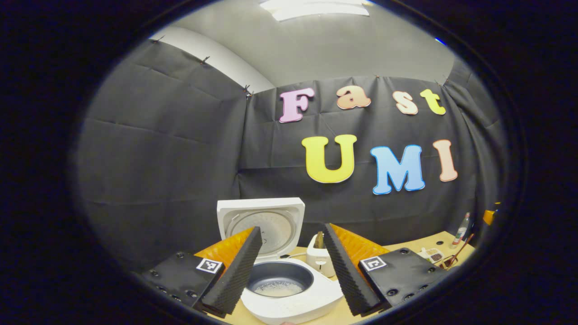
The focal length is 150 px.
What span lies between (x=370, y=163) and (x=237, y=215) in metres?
0.743

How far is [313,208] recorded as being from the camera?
0.834 m

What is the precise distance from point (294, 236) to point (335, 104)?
3.177ft

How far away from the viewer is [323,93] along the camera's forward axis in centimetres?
98.2

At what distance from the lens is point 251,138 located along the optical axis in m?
1.163

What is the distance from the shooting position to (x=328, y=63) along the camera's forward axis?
1945 millimetres

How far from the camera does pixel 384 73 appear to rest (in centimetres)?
176.1

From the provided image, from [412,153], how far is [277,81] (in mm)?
3028

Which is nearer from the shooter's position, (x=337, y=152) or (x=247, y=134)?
(x=337, y=152)

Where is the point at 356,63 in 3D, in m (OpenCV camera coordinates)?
(1.213, -2.064, 1.765)

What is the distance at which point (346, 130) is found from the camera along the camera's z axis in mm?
852

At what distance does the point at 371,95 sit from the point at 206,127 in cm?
120.1

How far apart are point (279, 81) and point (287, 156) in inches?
104.18

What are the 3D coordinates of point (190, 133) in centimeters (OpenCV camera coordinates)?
(-61.9, -21.6, 72.8)

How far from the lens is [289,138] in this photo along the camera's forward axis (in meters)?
1.013

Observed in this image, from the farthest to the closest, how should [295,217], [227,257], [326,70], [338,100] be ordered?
[326,70] → [338,100] → [295,217] → [227,257]

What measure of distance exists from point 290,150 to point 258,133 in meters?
0.357

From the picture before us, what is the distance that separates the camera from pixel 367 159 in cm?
75.6

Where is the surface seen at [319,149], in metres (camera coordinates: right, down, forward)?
(0.192, -0.105, 0.892)

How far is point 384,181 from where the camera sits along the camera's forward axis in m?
0.684

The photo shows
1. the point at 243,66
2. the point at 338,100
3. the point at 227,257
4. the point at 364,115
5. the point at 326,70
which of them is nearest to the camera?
the point at 227,257

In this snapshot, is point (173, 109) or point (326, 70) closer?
point (173, 109)
